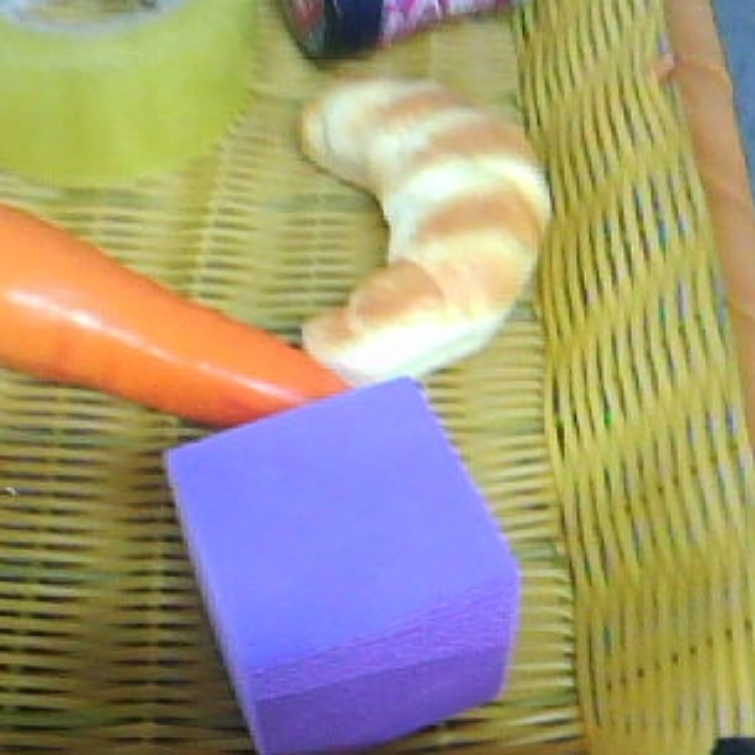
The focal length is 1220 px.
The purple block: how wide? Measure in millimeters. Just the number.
61
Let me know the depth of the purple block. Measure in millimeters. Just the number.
243
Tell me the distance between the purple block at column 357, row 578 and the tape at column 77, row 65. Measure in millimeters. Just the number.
186
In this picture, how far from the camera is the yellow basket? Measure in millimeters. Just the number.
313
